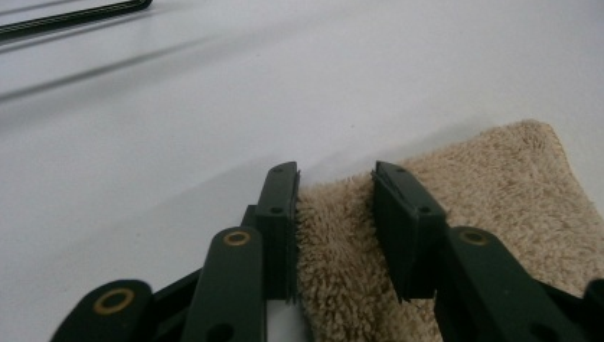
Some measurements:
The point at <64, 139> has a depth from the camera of 4.1 inches.
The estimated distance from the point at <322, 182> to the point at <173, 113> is 2.4 inches.
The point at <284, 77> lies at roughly 5.5 inches from the camera.
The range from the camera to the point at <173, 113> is 4.7 inches.
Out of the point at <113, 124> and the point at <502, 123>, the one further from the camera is the point at <502, 123>.
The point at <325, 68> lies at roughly 5.8 inches from the camera.
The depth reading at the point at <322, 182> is 4.6 inches.
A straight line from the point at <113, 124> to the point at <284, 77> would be 2.8 inches long.
